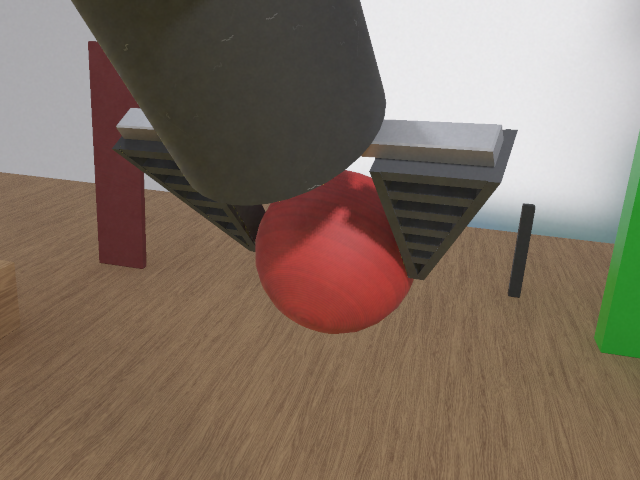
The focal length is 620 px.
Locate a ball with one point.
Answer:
(331, 257)

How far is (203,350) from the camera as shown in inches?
90.78

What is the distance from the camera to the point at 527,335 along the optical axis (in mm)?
2596

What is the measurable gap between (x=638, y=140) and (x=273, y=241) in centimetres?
248.4

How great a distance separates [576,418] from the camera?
2026 mm

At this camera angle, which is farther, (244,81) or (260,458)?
(260,458)

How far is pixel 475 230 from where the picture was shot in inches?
159.20

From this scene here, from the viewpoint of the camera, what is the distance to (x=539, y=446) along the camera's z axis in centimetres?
187.0

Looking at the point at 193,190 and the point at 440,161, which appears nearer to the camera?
the point at 440,161

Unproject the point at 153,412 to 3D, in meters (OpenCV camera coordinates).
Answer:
(-0.515, 0.533, 1.915)

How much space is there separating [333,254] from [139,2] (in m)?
0.096

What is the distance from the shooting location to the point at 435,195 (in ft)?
0.521

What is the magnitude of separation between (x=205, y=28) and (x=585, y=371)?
8.186 ft

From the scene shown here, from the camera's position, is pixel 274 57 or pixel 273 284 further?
pixel 273 284

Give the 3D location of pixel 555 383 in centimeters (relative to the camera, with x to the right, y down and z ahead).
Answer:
(84.8, 51.7, 223.3)

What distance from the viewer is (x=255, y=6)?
118mm

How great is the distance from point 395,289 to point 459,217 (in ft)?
0.143

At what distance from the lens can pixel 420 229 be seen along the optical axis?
6.86 inches
